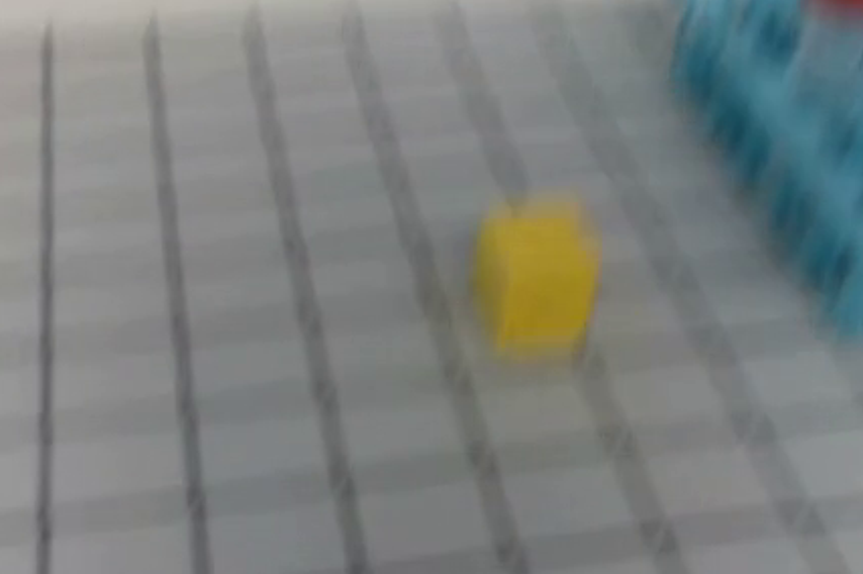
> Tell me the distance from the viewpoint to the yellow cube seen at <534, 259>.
Approximately 46 cm.
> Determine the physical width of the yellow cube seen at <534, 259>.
5 cm, roughly.
